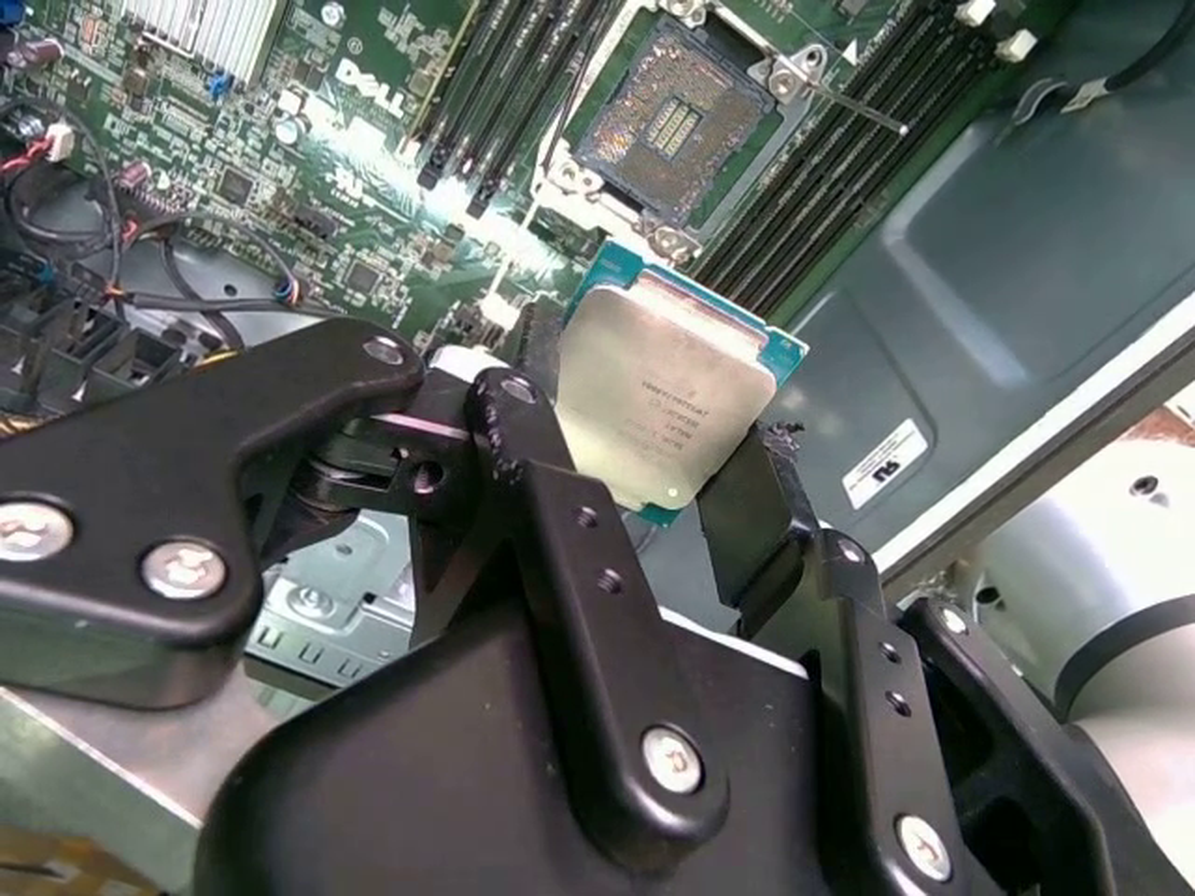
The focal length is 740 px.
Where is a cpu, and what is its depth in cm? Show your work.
Position in the image: (665, 402)
Endpoints: (558, 336), (742, 440)
Size in pixels = √((742 - 558)² + (440 - 336)²) = 211 px
True size ≈ 4.4 cm
Distance from the camera = focal length · true size / size in pixels = 740 · 4.4 / 211 = 15.4 cm
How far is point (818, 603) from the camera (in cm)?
10.8
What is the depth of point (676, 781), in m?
0.061
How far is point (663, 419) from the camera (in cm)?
15.2
